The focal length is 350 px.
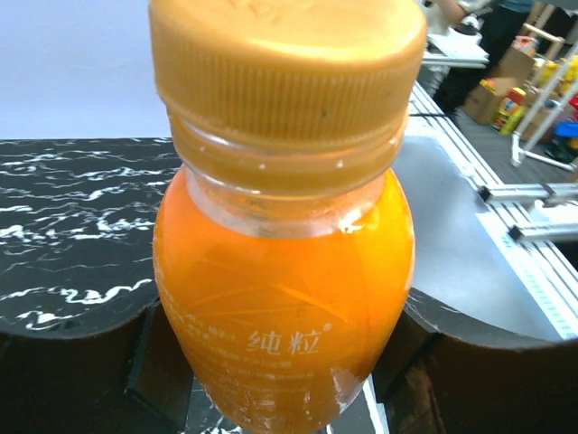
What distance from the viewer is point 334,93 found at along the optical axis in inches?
1.83

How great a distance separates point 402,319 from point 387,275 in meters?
0.02

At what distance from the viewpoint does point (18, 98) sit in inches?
28.15

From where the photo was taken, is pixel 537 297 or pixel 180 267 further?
pixel 537 297

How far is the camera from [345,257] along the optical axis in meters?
0.07

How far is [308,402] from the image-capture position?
92 mm

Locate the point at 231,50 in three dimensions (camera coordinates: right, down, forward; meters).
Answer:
(-0.007, -0.021, 0.044)

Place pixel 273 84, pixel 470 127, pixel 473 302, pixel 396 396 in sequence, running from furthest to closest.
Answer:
pixel 470 127 > pixel 473 302 > pixel 396 396 > pixel 273 84

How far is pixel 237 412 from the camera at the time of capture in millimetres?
100

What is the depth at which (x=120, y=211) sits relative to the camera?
0.63 meters

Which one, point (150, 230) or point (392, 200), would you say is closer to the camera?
point (392, 200)

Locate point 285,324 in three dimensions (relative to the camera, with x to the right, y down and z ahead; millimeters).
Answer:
(-1, 20, 69)

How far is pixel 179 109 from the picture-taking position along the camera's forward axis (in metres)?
0.05

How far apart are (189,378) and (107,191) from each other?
63.4 centimetres

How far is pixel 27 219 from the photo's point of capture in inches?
23.28

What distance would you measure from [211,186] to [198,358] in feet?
0.16

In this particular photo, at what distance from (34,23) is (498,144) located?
8.518 feet

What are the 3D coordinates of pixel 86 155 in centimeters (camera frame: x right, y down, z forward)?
(-41.8, -13.2, 71.4)

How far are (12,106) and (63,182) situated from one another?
9.13 inches

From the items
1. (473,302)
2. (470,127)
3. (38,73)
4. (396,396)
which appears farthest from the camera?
(470,127)

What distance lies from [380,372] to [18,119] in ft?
3.03

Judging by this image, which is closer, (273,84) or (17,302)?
(273,84)

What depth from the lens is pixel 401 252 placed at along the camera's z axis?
0.08 meters
